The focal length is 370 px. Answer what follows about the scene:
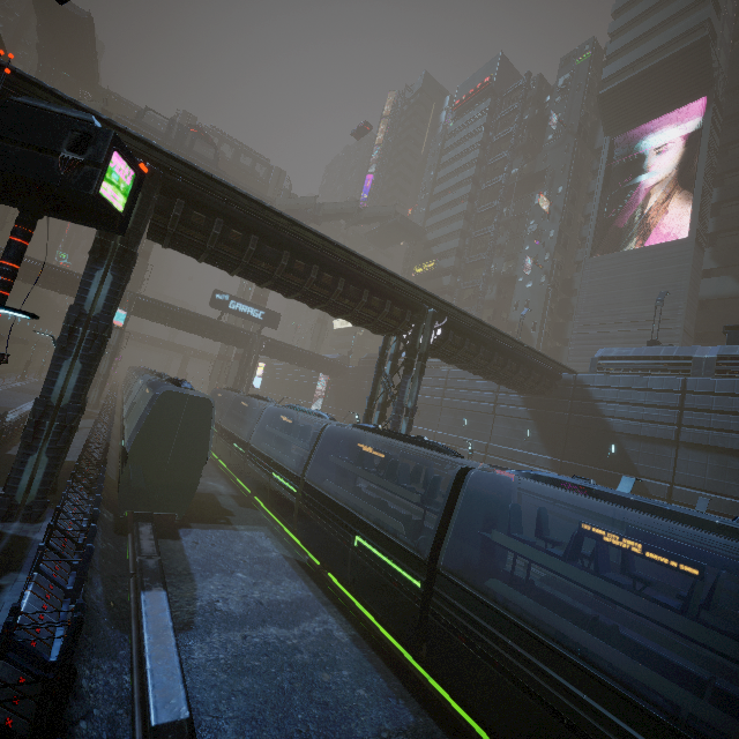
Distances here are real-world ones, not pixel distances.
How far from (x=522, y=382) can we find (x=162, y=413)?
21.1 metres

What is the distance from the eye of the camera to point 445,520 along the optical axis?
32.9ft

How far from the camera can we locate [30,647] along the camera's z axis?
19.5ft

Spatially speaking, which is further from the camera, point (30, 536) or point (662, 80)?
point (662, 80)

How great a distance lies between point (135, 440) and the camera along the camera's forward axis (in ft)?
45.2

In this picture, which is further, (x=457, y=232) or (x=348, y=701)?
(x=457, y=232)

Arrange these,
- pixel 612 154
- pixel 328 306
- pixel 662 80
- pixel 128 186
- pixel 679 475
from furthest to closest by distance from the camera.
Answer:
pixel 612 154, pixel 662 80, pixel 679 475, pixel 328 306, pixel 128 186

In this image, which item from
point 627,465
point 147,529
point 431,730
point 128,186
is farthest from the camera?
point 627,465

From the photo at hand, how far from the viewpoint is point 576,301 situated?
127 feet

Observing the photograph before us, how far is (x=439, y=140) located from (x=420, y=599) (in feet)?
258

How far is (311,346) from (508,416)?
157ft

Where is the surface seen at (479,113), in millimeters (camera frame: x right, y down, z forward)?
(17785, -41250, 59594)

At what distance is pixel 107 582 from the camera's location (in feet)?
34.6

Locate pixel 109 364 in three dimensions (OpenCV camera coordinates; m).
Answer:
(-25.79, -0.51, 36.59)

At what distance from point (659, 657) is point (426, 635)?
16.1 feet

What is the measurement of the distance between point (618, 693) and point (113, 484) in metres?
21.3

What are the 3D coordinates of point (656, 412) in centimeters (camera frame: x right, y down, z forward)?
(1651, 249, 2127)

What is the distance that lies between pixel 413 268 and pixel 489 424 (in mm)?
37842

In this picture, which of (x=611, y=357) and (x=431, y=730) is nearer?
(x=431, y=730)

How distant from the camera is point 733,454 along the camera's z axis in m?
18.4

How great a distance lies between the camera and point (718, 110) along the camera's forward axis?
34594mm

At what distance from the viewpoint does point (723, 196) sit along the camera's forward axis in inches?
1320

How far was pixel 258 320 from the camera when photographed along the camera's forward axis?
41875mm
